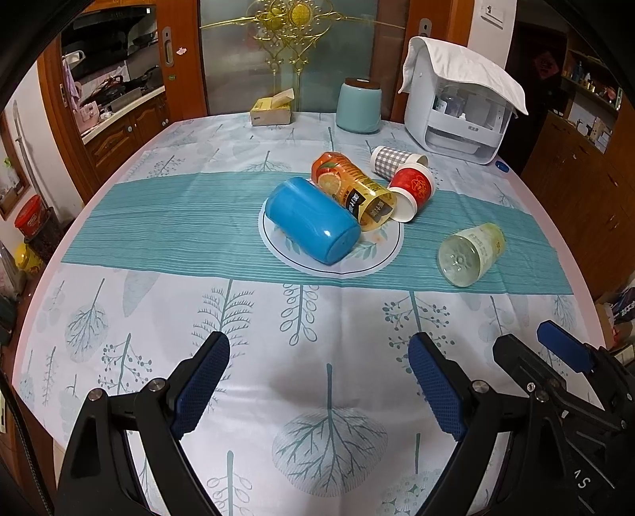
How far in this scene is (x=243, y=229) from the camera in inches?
12.43

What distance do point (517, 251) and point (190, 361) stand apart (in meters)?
0.485

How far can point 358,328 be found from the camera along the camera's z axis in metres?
0.241

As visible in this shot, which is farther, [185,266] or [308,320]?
[185,266]

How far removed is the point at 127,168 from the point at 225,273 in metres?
0.477

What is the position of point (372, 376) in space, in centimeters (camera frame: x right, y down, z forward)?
(5.3, 10.1, 21.1)

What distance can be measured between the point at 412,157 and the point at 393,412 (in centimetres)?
35.6

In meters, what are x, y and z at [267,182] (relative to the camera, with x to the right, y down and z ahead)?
(-0.081, -0.144, 0.382)

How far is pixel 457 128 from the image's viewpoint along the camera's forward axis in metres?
0.428

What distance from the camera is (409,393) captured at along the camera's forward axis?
0.659ft

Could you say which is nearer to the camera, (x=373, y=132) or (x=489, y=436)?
(x=489, y=436)

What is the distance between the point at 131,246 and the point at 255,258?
0.206 m

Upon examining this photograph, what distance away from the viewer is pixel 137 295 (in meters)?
0.244

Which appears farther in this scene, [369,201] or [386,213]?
[386,213]

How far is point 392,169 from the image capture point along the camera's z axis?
36.7 cm

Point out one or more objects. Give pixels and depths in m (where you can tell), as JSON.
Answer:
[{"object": "orange printed clear cup", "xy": [353, 191]}, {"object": "teal canister", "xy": [359, 105], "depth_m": 0.473}, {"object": "blue cup", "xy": [311, 220], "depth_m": 0.258}, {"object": "tissue box", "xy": [272, 111], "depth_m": 0.514}, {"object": "blue bottle cap", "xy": [502, 166], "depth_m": 0.529}, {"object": "pale green clear cup", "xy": [470, 254]}]

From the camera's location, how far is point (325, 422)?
0.603 ft

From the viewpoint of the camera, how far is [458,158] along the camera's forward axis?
517 millimetres
